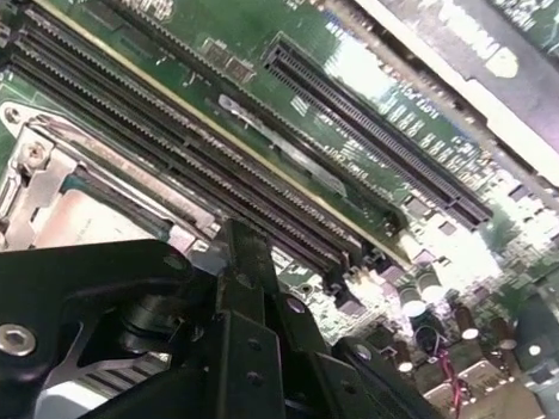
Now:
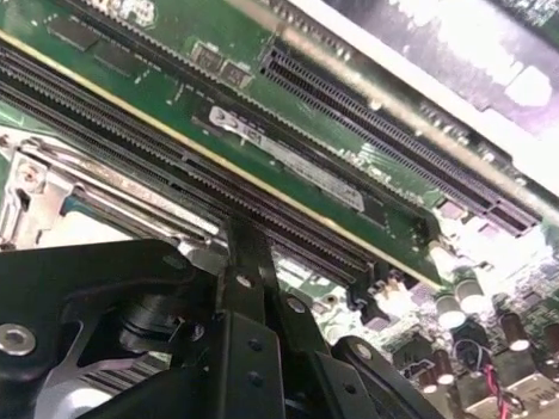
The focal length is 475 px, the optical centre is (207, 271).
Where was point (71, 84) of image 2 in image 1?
[88, 66]
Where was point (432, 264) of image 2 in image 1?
[403, 249]
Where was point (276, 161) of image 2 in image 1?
[274, 146]
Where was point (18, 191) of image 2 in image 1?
[20, 167]
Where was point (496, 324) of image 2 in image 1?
[450, 316]
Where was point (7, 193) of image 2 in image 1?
[9, 168]
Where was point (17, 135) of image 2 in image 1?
[26, 112]
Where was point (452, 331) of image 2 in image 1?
[412, 320]
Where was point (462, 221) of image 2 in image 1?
[425, 218]
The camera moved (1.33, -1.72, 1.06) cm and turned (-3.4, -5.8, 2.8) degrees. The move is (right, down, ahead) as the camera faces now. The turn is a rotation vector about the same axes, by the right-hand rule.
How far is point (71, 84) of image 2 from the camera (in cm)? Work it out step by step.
Match in image 1: (88, 66)
Lens distortion: small
Corrected for the turn = (88, 66) rotated by (3.4, 5.8, -2.8) degrees = (125, 41)
Parallax in x = 125 − 71 = 54 px
Pixels from centre = 125 − 207 = -82 px
Depth = (focal length × move right − pixels from centre × move ahead) ÷ parallax = (475 × 1.33 − (-82) × 1.06) ÷ 54 = (631.75 − (-86.92)) ÷ 54 = 718.67 ÷ 54 = 13.3 cm
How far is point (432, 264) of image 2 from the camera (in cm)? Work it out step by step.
Match in image 1: (403, 249)
Lens distortion: small
Corrected for the turn = (403, 249) rotated by (3.4, 5.8, -2.8) degrees = (461, 208)
Parallax in y = 208 − 264 = -56 px
Pixels from centre = 208 − 271 = -63 px
Depth = (focal length × move down − pixels from centre × move ahead) ÷ parallax = (475 × (-1.72) − (-63) × 1.06) ÷ (-56) = (-817 − (-66.78)) ÷ (-56) = -750.22 ÷ (-56) = 13.4 cm
